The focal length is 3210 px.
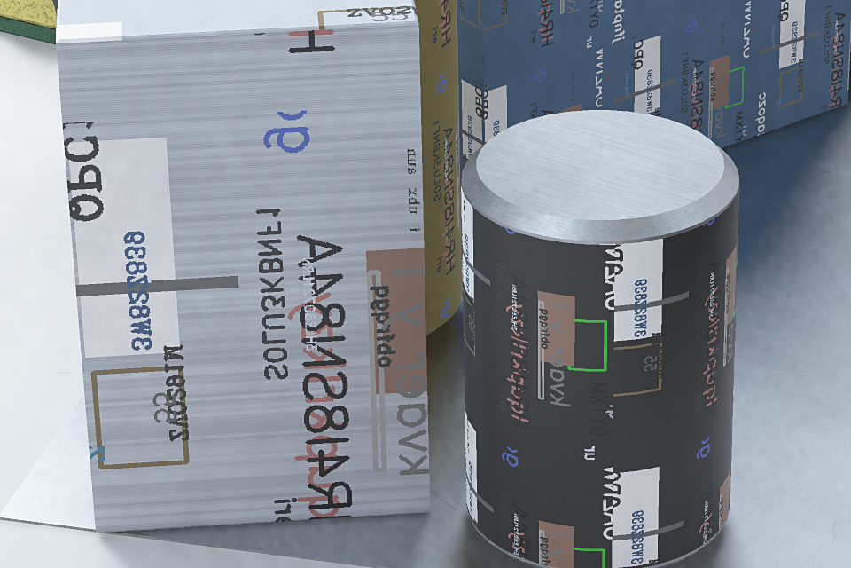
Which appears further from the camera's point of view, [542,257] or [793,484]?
[793,484]

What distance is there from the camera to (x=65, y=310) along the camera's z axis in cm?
101.9

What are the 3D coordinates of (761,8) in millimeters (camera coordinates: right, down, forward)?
(115, -94, 1094)

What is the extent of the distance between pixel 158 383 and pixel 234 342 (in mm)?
24

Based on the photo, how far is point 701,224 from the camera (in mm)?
831

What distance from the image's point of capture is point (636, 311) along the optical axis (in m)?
0.833

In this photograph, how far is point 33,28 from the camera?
47.28 inches

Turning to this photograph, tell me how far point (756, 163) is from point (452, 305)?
0.155 metres

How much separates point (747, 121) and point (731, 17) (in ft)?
0.139

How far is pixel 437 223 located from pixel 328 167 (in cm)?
12.4

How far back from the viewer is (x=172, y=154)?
2.781 ft

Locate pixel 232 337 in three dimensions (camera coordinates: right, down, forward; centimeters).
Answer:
(-5.3, 1.5, 87.5)

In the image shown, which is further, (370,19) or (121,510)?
(121,510)

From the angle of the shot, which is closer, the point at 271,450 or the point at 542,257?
the point at 542,257

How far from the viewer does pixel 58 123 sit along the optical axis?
1.139 meters

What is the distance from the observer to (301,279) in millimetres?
868

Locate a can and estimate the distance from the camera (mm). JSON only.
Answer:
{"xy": [599, 339], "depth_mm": 836}

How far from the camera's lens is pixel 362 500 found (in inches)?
35.56
